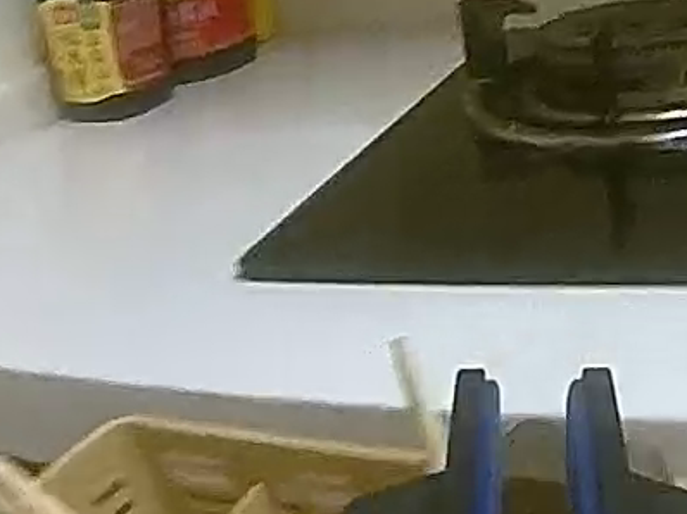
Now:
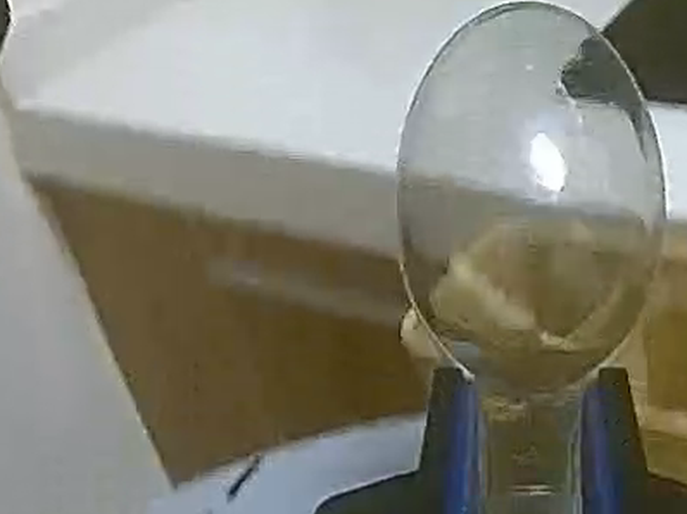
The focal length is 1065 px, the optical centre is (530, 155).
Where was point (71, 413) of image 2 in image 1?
out of view
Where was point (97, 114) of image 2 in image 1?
out of view
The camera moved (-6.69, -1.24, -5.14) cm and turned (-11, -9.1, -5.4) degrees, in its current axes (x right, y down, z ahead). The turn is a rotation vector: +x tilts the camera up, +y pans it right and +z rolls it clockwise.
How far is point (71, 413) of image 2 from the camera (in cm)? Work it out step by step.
In image 1: out of view, so can't triangulate
Depth ≈ 69.3 cm
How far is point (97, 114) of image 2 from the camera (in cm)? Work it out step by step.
In image 1: out of view, so can't triangulate
Depth ≈ 57.8 cm
